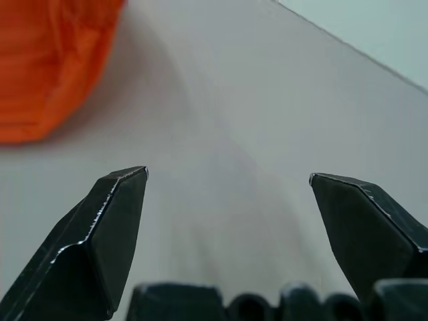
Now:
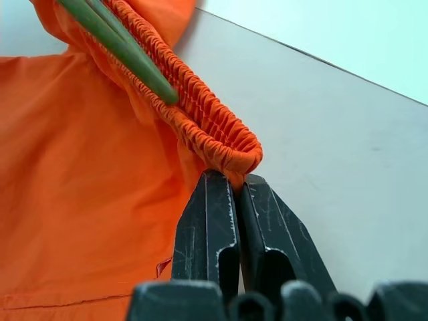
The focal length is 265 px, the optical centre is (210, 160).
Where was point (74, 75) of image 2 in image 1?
out of view
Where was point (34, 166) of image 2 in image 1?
out of view
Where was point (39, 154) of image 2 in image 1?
out of view
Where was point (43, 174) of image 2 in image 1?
out of view
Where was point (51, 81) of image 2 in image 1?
out of view
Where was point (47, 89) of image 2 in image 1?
out of view
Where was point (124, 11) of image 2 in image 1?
out of view
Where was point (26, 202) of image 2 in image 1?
out of view
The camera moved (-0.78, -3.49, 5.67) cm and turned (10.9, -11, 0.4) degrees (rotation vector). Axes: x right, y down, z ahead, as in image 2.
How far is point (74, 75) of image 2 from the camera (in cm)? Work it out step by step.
Match in image 1: out of view, so can't triangulate
Depth ≈ 21.9 cm
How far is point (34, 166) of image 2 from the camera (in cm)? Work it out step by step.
Match in image 1: out of view, so can't triangulate
Depth ≈ 18.3 cm
